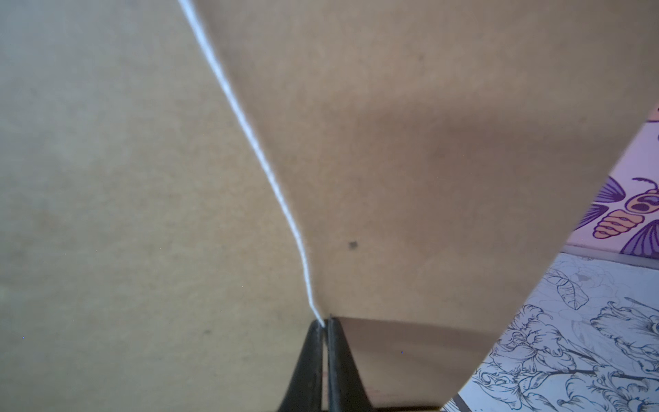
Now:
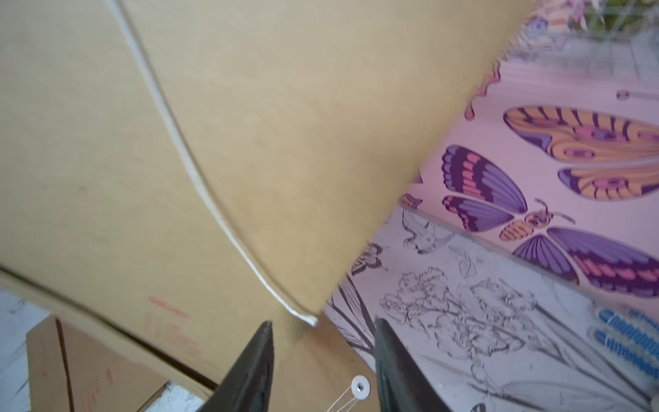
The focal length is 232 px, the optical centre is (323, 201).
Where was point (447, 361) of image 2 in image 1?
out of view
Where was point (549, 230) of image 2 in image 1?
out of view
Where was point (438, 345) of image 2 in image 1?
out of view
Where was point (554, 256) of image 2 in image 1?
out of view
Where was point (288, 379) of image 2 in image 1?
out of view
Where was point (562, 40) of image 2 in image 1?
out of view
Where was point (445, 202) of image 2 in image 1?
hidden
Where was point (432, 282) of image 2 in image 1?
[532, 326]
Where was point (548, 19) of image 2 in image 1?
out of view
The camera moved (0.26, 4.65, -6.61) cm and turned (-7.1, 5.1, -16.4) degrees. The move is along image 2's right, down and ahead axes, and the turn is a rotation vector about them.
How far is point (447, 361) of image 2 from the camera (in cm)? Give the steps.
Match in image 1: out of view, so can't triangulate
Depth by eye: about 32.3 cm
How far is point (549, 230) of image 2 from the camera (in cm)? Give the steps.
Match in image 1: out of view, so can't triangulate
Depth by eye: about 40.1 cm
